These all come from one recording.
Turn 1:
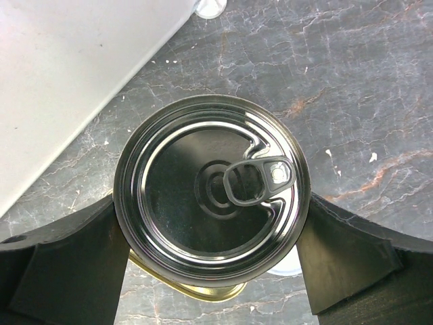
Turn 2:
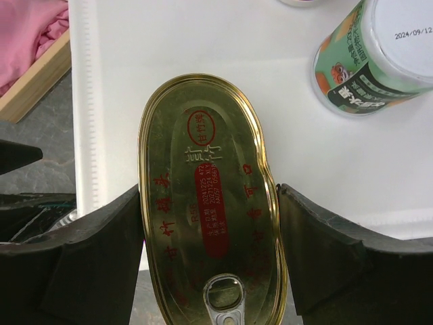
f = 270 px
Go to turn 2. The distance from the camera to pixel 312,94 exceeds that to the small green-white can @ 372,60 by 63 millimetres.
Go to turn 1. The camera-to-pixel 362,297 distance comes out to 76 millimetres.
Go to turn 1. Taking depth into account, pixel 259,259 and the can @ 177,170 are 54 millimetres apart.
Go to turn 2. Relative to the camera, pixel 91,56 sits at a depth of 187 millimetres.
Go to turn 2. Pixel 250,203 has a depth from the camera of 130 millimetres.
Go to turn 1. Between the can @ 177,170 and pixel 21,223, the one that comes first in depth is the can @ 177,170.
